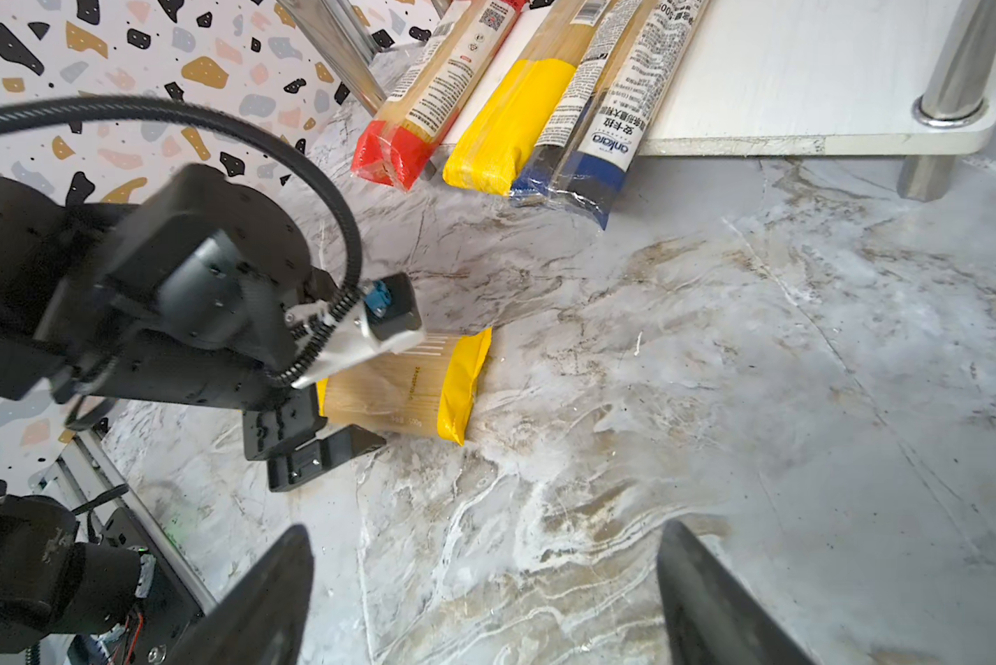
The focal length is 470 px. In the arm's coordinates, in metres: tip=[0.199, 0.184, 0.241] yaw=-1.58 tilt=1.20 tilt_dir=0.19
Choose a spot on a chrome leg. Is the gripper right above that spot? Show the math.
Chrome leg: pixel (925, 170)
Where the gripper would land: (672, 634)
Offset right in the image: about 0.211 m
Offset up in the image: about 0.209 m
Image right, in the arm's axes = (cos(yaw), sin(yaw)) = (cos(-1.58), sin(-1.58)) = (-0.009, -1.000)
Image up, in the arm's axes = (-sin(yaw), cos(yaw)) = (1.000, -0.009)
Move = offset right * image right + offset up * image up = 0.211 * (-0.009, -1.000) + 0.209 * (1.000, -0.009) = (0.207, -0.213) m
Target = tip + move = (0.199, 0.184) + (0.207, -0.213) = (0.406, -0.029) m
Length of the move = sqrt(0.207^2 + (-0.213)^2) = 0.297 m
Lined up (within 0.02 m)? 0.297 >= 0.02, so no
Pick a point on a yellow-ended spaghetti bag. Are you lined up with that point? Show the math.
Yellow-ended spaghetti bag: pixel (408, 392)
Where the gripper would land: (672, 634)
Offset right in the image: about -0.163 m
Offset up in the image: about 0.156 m
Image right, in the arm's axes = (cos(yaw), sin(yaw)) = (cos(-1.58), sin(-1.58)) = (-0.009, -1.000)
Image up, in the arm's axes = (-sin(yaw), cos(yaw)) = (1.000, -0.009)
Move = offset right * image right + offset up * image up = -0.163 * (-0.009, -1.000) + 0.156 * (1.000, -0.009) = (0.157, 0.162) m
Target = tip + move = (0.199, 0.184) + (0.157, 0.162) = (0.356, 0.346) m
Length of the move = sqrt(0.157^2 + 0.162^2) = 0.226 m
Lined up (within 0.02 m)? 0.226 >= 0.02, so no
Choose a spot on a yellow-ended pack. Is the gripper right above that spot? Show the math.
Yellow-ended pack: pixel (497, 141)
Where the gripper would land: (672, 634)
Offset right in the image: about -0.046 m
Offset up in the image: about 0.313 m
Image right, in the arm's axes = (cos(yaw), sin(yaw)) = (cos(-1.58), sin(-1.58)) = (-0.009, -1.000)
Image up, in the arm's axes = (-sin(yaw), cos(yaw)) = (1.000, -0.009)
Move = offset right * image right + offset up * image up = -0.046 * (-0.009, -1.000) + 0.313 * (1.000, -0.009) = (0.313, 0.043) m
Target = tip + move = (0.199, 0.184) + (0.313, 0.043) = (0.512, 0.227) m
Length of the move = sqrt(0.313^2 + 0.043^2) = 0.316 m
Lined up (within 0.02 m)? 0.316 >= 0.02, so no
